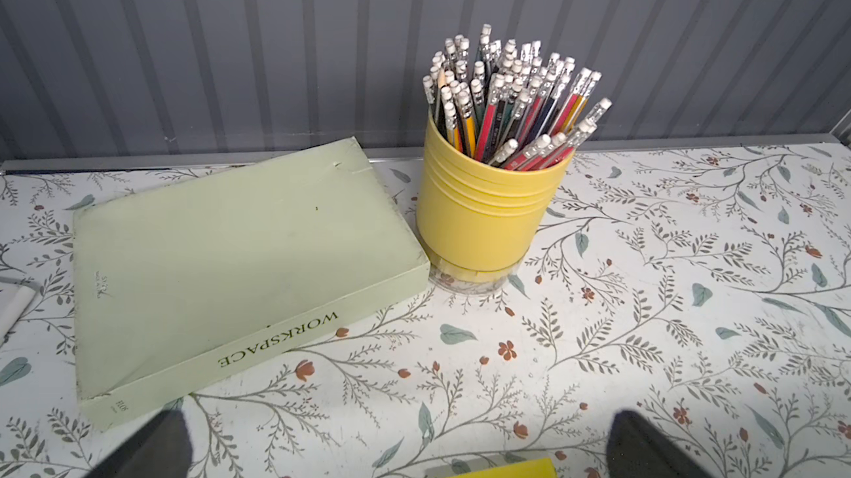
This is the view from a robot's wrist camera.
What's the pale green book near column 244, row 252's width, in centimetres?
17.6
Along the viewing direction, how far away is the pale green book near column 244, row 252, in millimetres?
379
